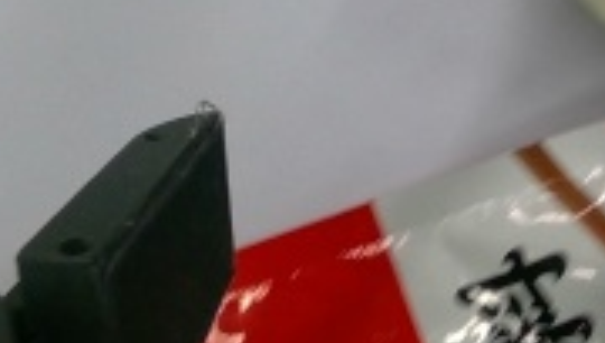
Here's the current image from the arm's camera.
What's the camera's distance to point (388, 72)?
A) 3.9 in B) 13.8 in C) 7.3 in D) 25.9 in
C
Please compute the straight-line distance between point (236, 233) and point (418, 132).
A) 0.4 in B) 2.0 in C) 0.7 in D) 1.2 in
B
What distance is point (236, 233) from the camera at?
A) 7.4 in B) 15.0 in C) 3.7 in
A
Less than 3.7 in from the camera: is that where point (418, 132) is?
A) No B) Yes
A
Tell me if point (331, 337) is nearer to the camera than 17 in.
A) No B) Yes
B
